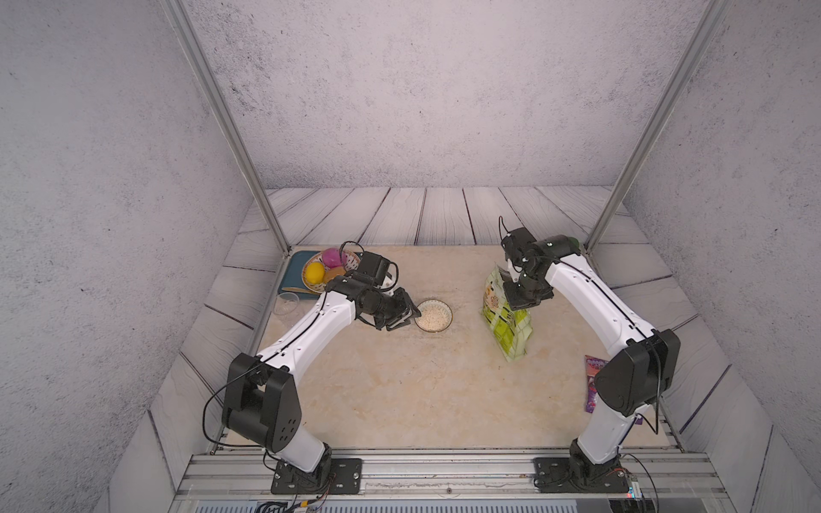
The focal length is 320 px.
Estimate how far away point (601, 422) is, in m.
0.578
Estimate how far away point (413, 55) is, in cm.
79.5
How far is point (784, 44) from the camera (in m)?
0.597
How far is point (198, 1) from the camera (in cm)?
71.3
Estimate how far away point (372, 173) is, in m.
1.046
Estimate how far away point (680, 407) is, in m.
0.843
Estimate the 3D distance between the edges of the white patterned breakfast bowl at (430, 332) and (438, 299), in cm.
10.6
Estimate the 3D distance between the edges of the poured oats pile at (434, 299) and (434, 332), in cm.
10.3
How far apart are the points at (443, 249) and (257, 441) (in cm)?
90.9
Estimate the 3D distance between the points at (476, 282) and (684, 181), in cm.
63.3
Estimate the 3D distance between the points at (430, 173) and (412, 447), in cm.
79.4
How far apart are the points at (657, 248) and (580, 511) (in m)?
0.716
